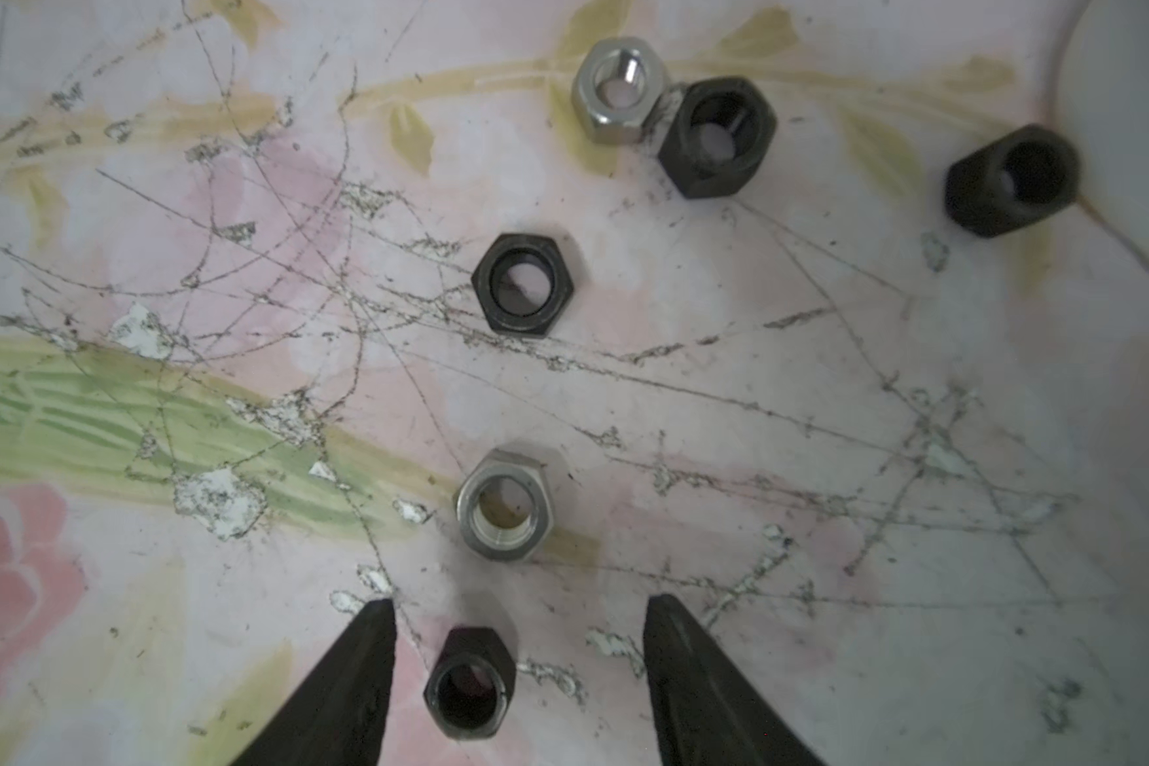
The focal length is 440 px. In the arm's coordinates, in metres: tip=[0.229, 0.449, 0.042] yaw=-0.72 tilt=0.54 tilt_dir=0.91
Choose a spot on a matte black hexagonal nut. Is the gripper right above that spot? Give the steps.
Matte black hexagonal nut: pixel (716, 143)
Spot straight below the gripper: (521, 580)
Gap right in the picture ≈ 0.052 m
Gap up in the picture ≈ 0.111 m
Picture right, in the arm's axes = (cos(yaw), sin(yaw)) = (cos(-0.72), sin(-0.72)) = (0.752, -0.659)
Picture up, in the arm's axes = (-sin(yaw), cos(yaw)) = (0.659, 0.752)
Move = gap right * picture right + gap up * picture up = 0.052 * (0.752, -0.659) + 0.111 * (0.659, 0.752) = (0.112, 0.049) m
Goal = tip + move = (0.229, 0.449) + (0.112, 0.049) = (0.341, 0.498) m
Length of the move = sqrt(0.112^2 + 0.049^2) = 0.122 m
Lined up (within 0.02 m)? 0.122 >= 0.02, so no
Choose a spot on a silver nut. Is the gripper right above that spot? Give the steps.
Silver nut: pixel (620, 74)
Spot straight below the gripper: (521, 580)
Gap right in the picture ≈ 0.026 m
Gap up in the picture ≈ 0.127 m
Picture right, in the arm's axes = (cos(yaw), sin(yaw)) = (cos(-0.72), sin(-0.72)) = (0.752, -0.659)
Picture up, in the arm's axes = (-sin(yaw), cos(yaw)) = (0.659, 0.752)
Move = gap right * picture right + gap up * picture up = 0.026 * (0.752, -0.659) + 0.127 * (0.659, 0.752) = (0.103, 0.078) m
Goal = tip + move = (0.229, 0.449) + (0.103, 0.078) = (0.332, 0.527) m
Length of the move = sqrt(0.103^2 + 0.078^2) = 0.129 m
Lined up (within 0.02 m)? 0.129 >= 0.02, so no
